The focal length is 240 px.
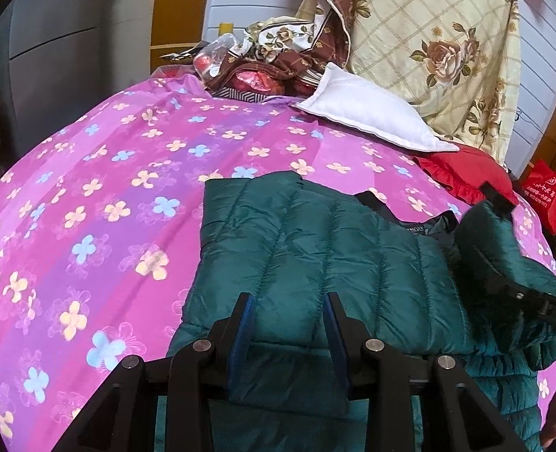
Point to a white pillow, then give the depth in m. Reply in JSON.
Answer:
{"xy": [373, 109], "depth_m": 0.547}

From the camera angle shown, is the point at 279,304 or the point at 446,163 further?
the point at 446,163

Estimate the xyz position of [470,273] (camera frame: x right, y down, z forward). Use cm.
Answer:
(19.7, 4.7, 18.9)

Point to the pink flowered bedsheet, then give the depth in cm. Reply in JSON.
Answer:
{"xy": [104, 192], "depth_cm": 29.2}

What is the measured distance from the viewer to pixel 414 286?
18.5 cm

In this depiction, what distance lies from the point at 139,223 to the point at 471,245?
1.203ft

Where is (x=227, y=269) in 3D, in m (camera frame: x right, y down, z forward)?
(-0.039, 0.033, 0.181)

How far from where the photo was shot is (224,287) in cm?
17.2

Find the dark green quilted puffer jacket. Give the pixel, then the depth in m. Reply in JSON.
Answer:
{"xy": [321, 256], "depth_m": 0.203}

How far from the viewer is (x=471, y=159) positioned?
18.46 inches

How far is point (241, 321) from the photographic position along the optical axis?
0.302 feet

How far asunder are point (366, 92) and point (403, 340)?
655 millimetres

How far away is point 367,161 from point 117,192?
456mm

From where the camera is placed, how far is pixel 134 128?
42.0 cm

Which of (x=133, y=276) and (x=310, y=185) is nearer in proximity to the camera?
(x=133, y=276)

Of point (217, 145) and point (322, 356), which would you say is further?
point (217, 145)

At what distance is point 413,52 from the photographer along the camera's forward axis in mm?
615

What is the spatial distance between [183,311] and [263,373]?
74 mm

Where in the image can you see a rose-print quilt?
(440, 46)

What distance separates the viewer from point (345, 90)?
58.5 centimetres

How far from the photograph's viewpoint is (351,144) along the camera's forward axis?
50.8 centimetres
